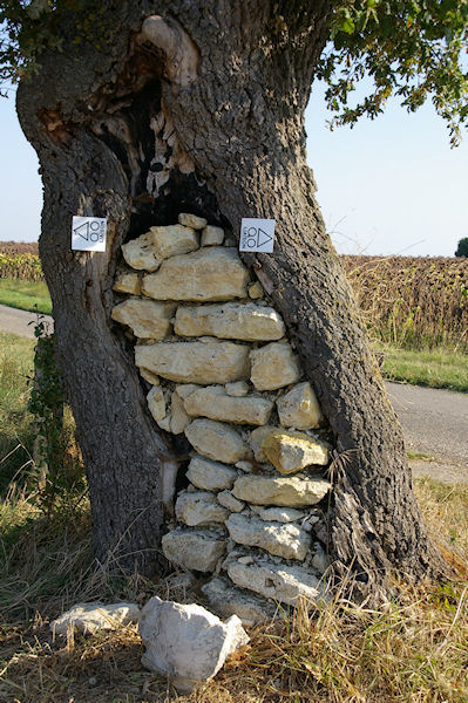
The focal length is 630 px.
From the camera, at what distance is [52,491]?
12.3ft

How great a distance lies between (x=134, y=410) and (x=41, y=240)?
105cm

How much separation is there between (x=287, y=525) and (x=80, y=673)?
3.57 feet

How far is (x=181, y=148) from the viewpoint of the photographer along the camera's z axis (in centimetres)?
316

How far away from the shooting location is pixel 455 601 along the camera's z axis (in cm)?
299

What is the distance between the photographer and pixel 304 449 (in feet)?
9.57

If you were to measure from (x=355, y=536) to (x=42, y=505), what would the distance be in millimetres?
2005

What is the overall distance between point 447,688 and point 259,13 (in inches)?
118

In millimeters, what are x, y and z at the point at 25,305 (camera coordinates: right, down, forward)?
(-5371, -1192, 16188)

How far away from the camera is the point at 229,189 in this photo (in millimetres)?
3064

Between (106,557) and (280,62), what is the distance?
2.70 m

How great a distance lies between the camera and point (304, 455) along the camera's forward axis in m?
2.91

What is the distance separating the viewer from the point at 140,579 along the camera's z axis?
3.24m

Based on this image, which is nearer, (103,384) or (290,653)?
(290,653)

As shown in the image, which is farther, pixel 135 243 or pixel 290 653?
pixel 135 243

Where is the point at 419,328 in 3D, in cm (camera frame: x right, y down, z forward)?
(331, -41, 1124)

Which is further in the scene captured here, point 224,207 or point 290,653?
point 224,207

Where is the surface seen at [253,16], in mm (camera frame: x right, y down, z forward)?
(92, -1552, 2916)

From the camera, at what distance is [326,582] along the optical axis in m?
2.89

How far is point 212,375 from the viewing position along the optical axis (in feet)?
10.4

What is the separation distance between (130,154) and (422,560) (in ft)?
8.32
